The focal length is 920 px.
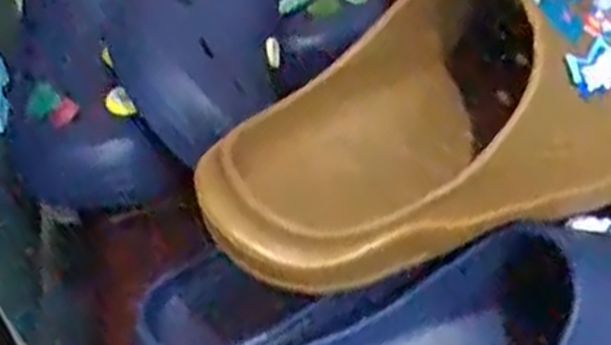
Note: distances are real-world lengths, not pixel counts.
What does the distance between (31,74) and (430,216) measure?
342 mm

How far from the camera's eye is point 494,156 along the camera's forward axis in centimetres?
39.8

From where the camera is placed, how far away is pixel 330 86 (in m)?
0.440

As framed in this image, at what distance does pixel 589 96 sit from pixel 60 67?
0.367 m

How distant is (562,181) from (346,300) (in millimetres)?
119

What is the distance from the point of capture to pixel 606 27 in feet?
1.543

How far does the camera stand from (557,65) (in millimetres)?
407

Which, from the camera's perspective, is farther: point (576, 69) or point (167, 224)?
point (167, 224)

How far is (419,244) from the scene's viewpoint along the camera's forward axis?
1.322 feet

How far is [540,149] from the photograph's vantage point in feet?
1.345

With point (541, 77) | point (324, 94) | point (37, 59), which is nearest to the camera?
point (541, 77)

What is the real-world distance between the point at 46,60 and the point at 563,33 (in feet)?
1.168

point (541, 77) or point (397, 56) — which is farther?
point (397, 56)

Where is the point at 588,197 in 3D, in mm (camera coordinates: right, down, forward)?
(136, 12, 448)

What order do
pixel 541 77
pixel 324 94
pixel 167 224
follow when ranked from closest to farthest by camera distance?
pixel 541 77
pixel 324 94
pixel 167 224

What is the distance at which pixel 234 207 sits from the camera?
42.2 cm

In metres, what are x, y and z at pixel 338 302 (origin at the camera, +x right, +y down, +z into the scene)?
(0.016, 0.064, 0.460)

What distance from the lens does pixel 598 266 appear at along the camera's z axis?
0.439m

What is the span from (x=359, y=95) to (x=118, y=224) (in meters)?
0.301

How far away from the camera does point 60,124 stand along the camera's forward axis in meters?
0.634

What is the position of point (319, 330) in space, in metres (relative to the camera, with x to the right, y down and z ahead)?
(0.007, 0.078, 0.461)

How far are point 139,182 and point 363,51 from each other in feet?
0.966

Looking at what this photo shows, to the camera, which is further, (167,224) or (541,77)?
(167,224)
